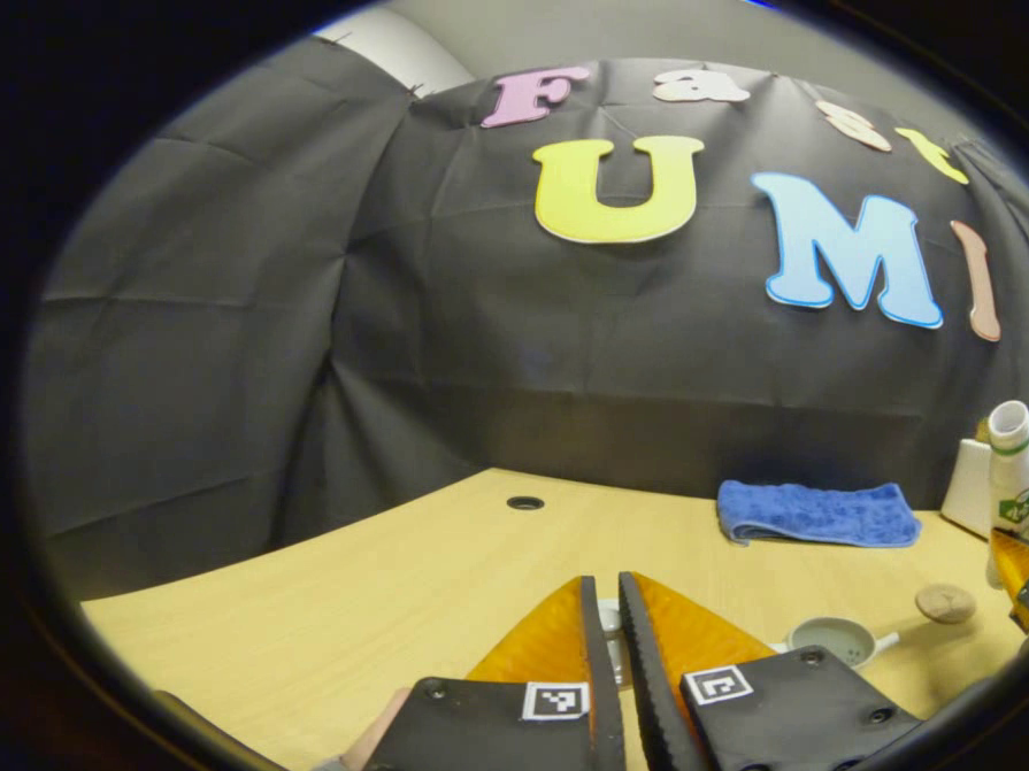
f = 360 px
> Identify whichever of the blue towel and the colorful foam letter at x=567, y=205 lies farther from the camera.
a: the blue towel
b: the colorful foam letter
b
